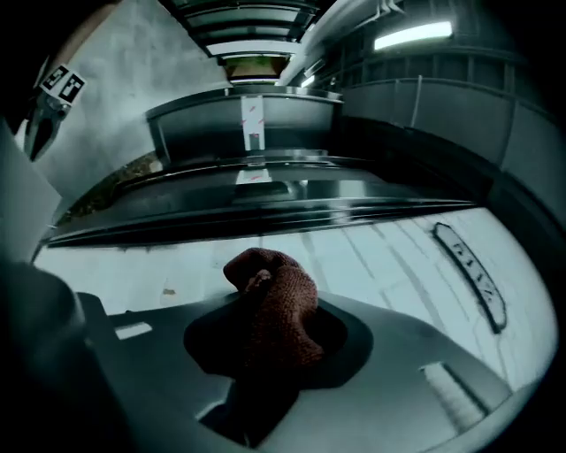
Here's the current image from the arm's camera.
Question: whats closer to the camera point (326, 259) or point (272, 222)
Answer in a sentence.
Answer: When point (326, 259) and point (272, 222) are compared by distance to the camera, the closer is point (326, 259).

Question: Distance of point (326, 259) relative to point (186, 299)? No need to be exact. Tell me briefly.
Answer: The straight-line distance between point (186, 299) and point (326, 259) is 0.17 metres.

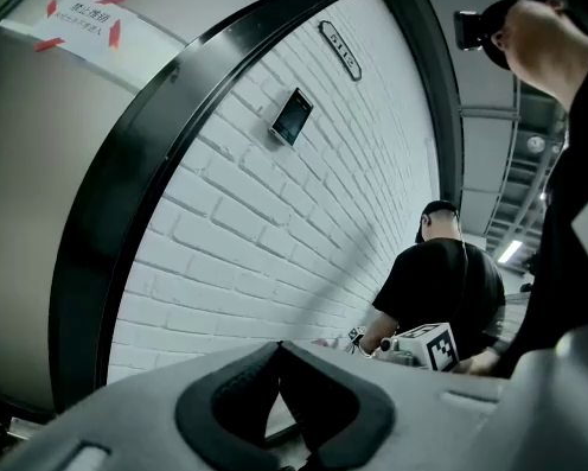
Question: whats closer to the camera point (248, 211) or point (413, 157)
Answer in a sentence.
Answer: When point (248, 211) and point (413, 157) are compared by distance to the camera, the closer is point (248, 211).

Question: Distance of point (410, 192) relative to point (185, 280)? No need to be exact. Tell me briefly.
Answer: The straight-line distance between point (185, 280) and point (410, 192) is 1.52 metres.

